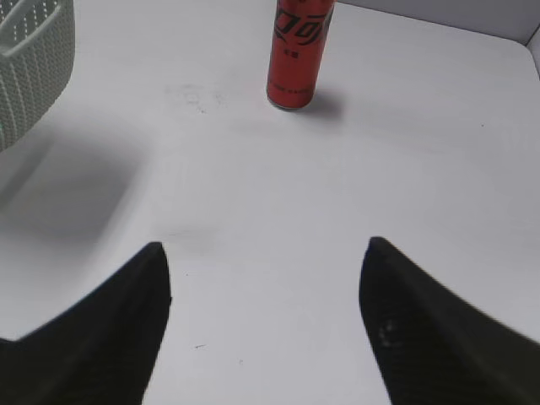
1. How much reach is still needed along the approach axis to get level with the basket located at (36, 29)?
19.7 centimetres
2. can u tell if the basket is left or right of gripper
left
